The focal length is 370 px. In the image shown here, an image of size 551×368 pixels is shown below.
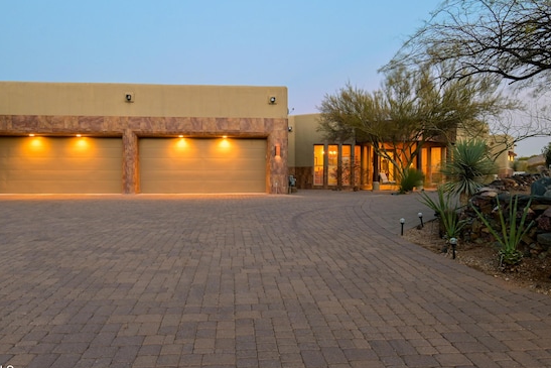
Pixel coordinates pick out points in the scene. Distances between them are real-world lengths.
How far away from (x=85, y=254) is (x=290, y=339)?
13.8 feet

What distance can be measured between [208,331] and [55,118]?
1762cm

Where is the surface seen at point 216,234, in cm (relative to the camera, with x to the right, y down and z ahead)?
(-123, 103, 763)

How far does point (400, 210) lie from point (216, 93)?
11.0 metres

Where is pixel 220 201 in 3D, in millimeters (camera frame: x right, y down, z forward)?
(-2219, 677, 14779)

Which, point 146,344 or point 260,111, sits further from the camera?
point 260,111

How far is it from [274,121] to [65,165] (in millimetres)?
10578

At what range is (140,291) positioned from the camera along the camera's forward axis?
13.7 feet

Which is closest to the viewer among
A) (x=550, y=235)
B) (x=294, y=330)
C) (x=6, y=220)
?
(x=294, y=330)

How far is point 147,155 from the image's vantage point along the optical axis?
60.5ft

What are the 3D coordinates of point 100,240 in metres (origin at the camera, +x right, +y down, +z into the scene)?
(-3.31, 1.06, 6.92)

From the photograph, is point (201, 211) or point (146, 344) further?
point (201, 211)

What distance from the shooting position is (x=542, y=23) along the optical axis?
5009 mm

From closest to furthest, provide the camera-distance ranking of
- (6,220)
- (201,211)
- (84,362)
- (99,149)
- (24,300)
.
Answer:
(84,362)
(24,300)
(6,220)
(201,211)
(99,149)

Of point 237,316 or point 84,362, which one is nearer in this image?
point 84,362

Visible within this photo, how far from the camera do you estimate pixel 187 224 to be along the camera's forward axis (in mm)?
8894

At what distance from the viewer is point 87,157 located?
59.5ft

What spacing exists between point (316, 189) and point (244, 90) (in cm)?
863

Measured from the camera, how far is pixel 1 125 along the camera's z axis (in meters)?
16.9

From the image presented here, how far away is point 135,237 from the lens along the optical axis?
7245mm

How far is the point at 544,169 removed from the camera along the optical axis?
8957 mm

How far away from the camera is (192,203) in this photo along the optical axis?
1397 cm

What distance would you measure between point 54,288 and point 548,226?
6173 mm
